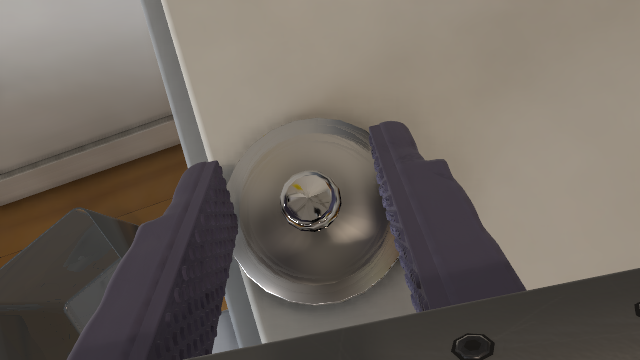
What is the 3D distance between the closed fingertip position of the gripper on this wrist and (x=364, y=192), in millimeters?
32

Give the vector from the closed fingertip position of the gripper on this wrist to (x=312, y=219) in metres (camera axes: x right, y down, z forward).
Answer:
(0.003, 0.013, 0.004)

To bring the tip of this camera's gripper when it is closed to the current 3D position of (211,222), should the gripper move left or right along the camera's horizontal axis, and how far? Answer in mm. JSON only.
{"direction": "left", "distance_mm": 23}

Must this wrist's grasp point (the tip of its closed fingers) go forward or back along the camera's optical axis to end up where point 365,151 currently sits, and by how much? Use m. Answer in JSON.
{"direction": "forward", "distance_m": 0.026}

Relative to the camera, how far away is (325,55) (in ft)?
0.749

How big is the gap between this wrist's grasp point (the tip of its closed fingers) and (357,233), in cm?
3.4

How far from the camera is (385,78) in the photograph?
0.224m

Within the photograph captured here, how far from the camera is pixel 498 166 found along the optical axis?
21.3 cm

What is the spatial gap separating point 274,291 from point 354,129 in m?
0.064

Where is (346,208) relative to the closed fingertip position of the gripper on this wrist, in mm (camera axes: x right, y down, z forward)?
(15, 11, 22)

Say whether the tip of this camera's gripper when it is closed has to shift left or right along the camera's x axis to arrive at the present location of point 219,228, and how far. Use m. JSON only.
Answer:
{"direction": "left", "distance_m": 0.022}

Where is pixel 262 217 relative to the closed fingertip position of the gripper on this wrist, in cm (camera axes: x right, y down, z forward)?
(-1.5, 1.4, 2.5)

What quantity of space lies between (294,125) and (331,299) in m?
0.064

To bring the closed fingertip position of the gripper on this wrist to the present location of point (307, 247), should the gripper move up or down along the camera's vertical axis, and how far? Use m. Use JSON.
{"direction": "down", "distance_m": 0.024}

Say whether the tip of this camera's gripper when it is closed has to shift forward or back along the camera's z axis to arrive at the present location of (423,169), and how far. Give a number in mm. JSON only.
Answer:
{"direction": "back", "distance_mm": 46}

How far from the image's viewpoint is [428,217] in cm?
11.8

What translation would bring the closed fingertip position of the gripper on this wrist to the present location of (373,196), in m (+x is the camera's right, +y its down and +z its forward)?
(0.025, 0.006, 0.023)

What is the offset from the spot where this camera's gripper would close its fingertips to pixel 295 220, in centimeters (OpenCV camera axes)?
(-0.2, 1.4, 0.5)

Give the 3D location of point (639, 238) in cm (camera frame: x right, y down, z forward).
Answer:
(10.9, 2.0, 20.4)

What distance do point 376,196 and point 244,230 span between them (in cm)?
4.8
